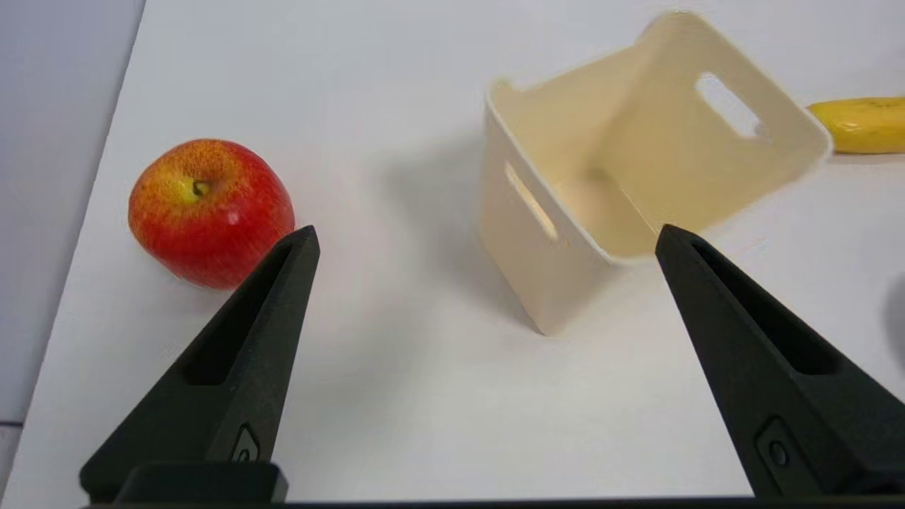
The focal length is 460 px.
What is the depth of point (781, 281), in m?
0.292
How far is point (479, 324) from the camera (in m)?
0.275
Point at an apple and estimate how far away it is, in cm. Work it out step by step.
Position in the image: (209, 211)
Edges: (159, 260), (261, 157)
Size in pixels = √((261 − 159)² + (260 − 157)²) = 145 px
Actual size ≈ 7.3 cm
Depth = focal length × actual size / size in pixels = 460 × 7.3 / 145 = 23.2 cm
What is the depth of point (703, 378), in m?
0.265
